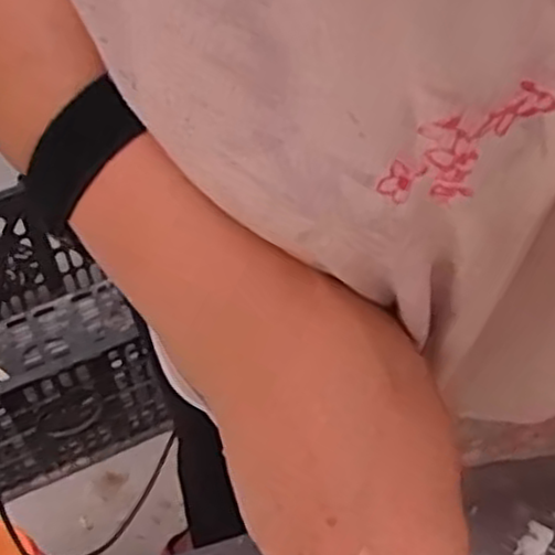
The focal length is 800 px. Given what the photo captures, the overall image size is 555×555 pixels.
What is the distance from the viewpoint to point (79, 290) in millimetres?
1374

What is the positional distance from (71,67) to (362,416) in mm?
134

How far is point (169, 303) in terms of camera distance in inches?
9.85

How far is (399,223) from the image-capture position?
0.190 meters

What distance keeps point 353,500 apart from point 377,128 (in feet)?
0.354

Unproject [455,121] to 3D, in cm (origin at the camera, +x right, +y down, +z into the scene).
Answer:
(3.6, -3.1, 16.8)

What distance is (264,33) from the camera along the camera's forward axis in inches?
6.59

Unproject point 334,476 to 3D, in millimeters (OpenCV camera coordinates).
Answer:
(16, 57, 225)

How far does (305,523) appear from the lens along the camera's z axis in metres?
0.231

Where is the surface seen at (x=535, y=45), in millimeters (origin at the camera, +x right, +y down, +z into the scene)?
(49, -44, 162)

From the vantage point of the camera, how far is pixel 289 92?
17.2 centimetres

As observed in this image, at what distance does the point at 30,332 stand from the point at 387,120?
126.7 cm

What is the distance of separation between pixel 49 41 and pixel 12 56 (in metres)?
0.015

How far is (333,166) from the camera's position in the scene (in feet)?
0.591

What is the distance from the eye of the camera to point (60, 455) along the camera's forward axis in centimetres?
119.3

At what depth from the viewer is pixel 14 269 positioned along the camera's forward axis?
4.204ft

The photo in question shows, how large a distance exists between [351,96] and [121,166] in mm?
92
